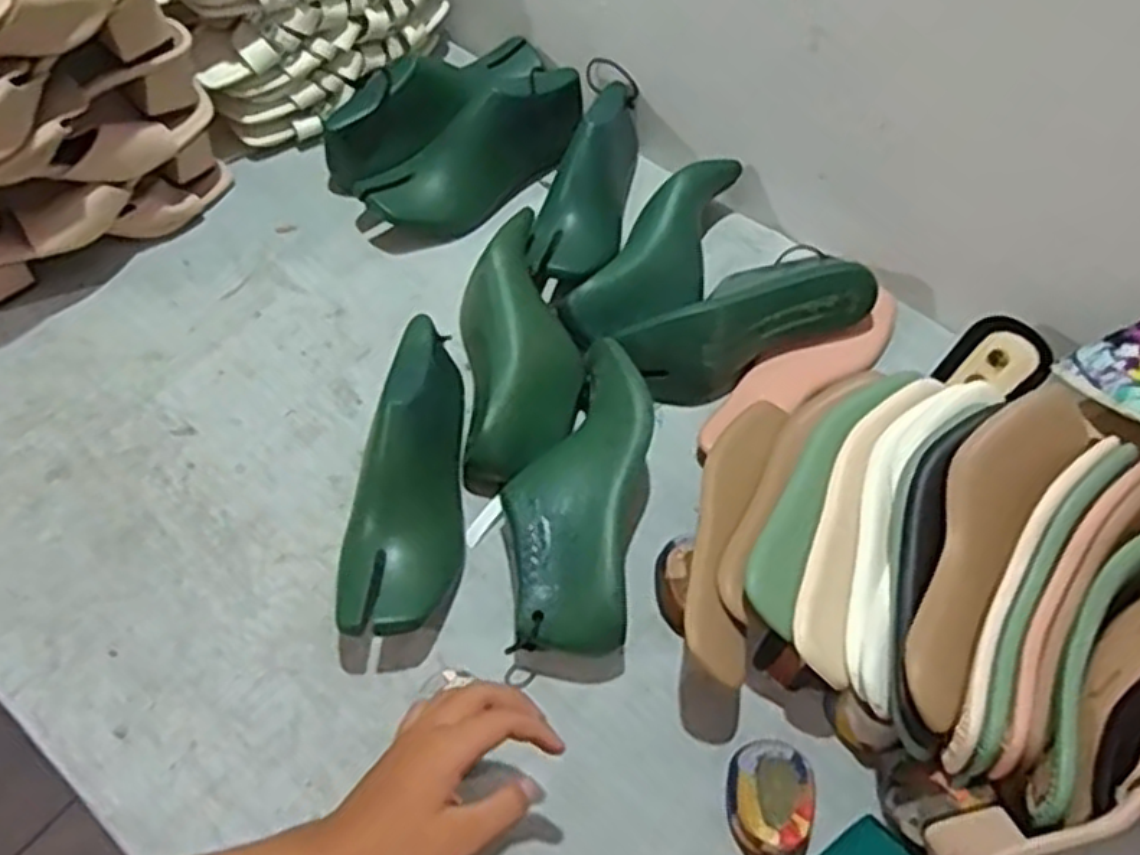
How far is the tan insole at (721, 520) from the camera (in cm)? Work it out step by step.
Edge pixels: (759, 402), (713, 680)
Actual size ≈ 19.7 cm
Size in the image = √((759 - 713)² + (680 - 402)²) = 282 px
Focal length ≈ 880 px
Depth = focal length × actual size / size in the image = 880 × 19.7 / 282 = 61.5 cm
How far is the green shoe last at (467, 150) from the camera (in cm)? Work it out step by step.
Edge pixels: (394, 227), (575, 72)
Actual size ≈ 22.3 cm
Size in the image = √((575 - 394)² + (227 - 72)²) = 238 px
Depth = focal length × actual size / size in the image = 880 × 22.3 / 238 = 82.5 cm
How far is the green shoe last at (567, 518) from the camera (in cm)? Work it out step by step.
Edge pixels: (599, 340), (577, 656)
Actual size ≈ 22.8 cm
Size in the image = √((599 - 577)² + (656 - 340)²) = 317 px
Depth = focal length × actual size / size in the image = 880 × 22.8 / 317 = 63.3 cm
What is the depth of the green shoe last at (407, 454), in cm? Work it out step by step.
Edge pixels: (428, 316), (355, 636)
Actual size ≈ 23.3 cm
Size in the image = √((428 - 355)² + (636 - 316)²) = 328 px
Depth = focal length × actual size / size in the image = 880 × 23.3 / 328 = 62.5 cm
